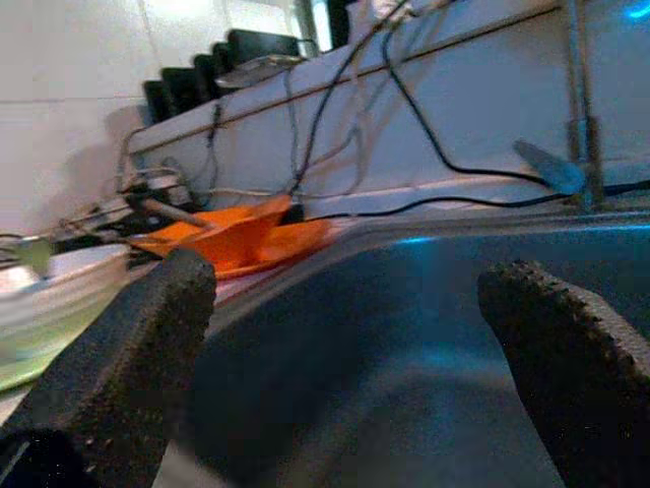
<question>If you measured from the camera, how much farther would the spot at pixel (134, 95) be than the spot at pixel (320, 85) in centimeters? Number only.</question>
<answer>39.9</answer>
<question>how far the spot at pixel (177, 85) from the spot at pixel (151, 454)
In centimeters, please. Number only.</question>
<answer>90.6</answer>
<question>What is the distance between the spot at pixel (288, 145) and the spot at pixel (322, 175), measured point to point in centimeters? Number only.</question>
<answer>7.2</answer>
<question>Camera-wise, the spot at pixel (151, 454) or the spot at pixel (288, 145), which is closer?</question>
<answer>spot at pixel (151, 454)</answer>
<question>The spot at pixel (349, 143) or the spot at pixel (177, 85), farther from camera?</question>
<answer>spot at pixel (177, 85)</answer>
